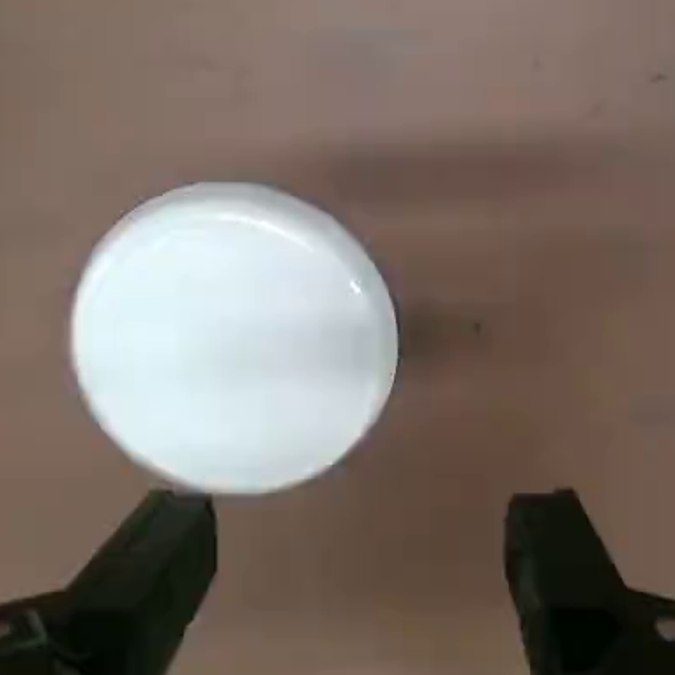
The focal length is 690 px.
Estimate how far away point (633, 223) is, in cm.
37.2
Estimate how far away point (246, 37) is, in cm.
34.6
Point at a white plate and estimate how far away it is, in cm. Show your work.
Location: (235, 334)
Edge pixels: (71, 338), (396, 338)
Size in pixels = 396 - 71 = 325 px
Real size ~ 17.7 cm
Depth = focal length * real size / size in pixels = 690 * 17.7 / 325 = 37.6 cm
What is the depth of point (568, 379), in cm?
40.0
